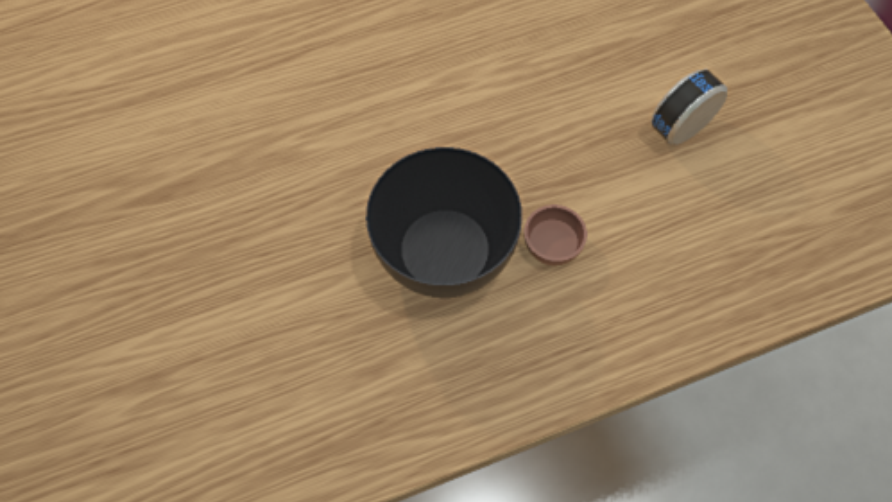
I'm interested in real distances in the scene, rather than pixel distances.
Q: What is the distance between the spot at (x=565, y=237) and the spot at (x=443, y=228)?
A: about 5.1 inches
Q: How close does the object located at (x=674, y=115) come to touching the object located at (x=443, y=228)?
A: about 7.5 inches
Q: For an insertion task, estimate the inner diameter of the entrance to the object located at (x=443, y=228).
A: about 5.9 inches
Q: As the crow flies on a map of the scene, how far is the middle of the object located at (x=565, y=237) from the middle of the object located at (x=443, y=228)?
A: about 4.6 inches
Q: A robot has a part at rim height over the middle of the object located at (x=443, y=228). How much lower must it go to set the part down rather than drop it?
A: about 3.1 inches
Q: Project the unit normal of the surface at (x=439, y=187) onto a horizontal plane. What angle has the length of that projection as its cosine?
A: about 30°
